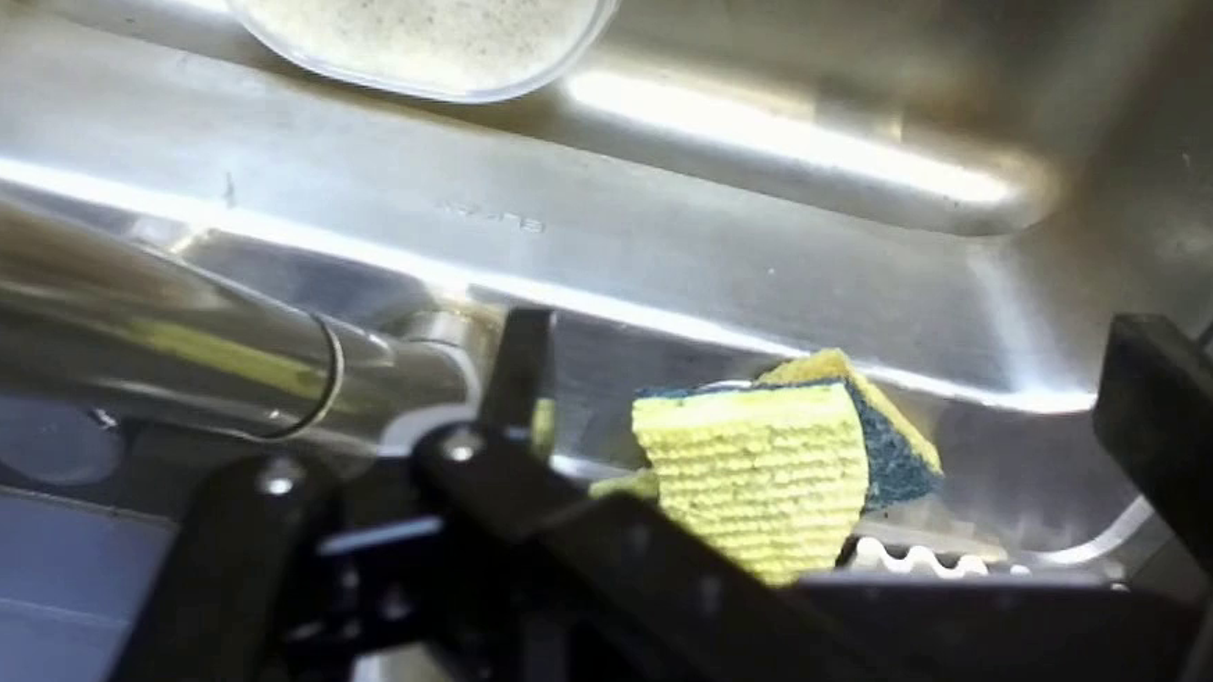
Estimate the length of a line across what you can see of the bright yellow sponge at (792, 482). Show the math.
Physical size ≈ 6.5 cm
Edge pixels: (661, 494), (867, 476)
Size in pixels = √((867 − 661)² + (494 − 476)²) = 207 px
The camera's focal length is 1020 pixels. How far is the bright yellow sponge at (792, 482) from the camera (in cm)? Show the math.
Distance from the camera = focal length × physical size / size in pixels = 1020 × 6.5 / 207 = 32.0 cm
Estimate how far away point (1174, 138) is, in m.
0.359
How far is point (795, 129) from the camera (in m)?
0.418
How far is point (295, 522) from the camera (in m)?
0.099
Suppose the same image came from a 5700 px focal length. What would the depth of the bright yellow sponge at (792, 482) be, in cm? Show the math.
Distance from the camera = focal length × physical size / size in pixels = 5700 × 6.5 / 207 = 179.0 cm
